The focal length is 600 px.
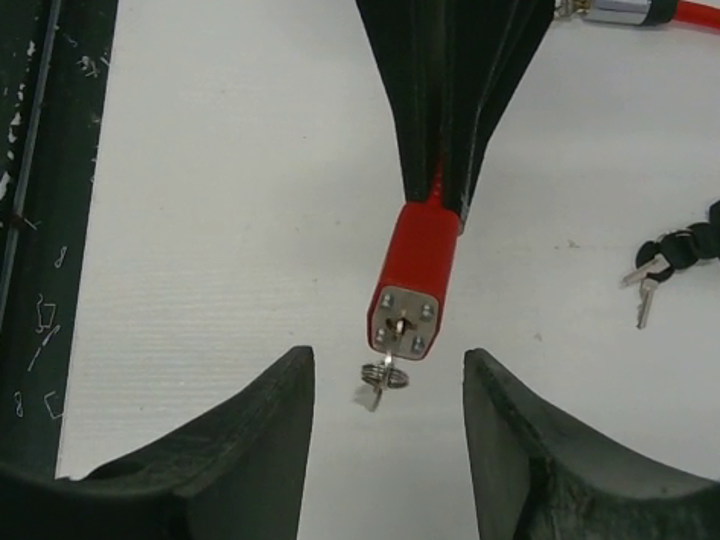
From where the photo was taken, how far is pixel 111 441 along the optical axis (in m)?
0.28

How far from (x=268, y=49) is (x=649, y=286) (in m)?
0.27

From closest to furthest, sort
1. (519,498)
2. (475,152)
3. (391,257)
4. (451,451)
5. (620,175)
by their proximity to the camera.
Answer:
(519,498)
(391,257)
(475,152)
(451,451)
(620,175)

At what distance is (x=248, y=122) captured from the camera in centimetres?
35.3

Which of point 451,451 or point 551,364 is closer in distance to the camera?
point 451,451

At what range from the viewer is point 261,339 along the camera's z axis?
0.30m

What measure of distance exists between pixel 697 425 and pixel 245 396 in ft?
0.92

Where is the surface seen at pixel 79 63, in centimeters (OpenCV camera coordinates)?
(-17.0, -12.6, 37.4)

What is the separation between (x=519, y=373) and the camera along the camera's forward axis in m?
0.30

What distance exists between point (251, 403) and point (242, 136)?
0.27 m

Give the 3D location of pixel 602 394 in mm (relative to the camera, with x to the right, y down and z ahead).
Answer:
(127, 65, 303)

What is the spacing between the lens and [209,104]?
35.6cm

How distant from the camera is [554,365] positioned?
0.31 metres

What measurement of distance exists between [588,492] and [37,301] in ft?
1.06

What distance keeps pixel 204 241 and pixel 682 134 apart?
30.3cm

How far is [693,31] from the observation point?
409 millimetres

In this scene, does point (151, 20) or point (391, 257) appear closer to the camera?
point (391, 257)

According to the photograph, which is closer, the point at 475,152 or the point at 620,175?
the point at 475,152

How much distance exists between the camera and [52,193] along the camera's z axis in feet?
1.12

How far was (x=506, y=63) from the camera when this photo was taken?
181mm

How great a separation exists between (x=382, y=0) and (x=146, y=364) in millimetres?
218

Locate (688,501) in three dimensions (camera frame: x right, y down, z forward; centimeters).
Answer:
(2.3, 1.6, 4.0)

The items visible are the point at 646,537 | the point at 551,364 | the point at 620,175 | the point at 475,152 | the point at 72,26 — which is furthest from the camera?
the point at 72,26
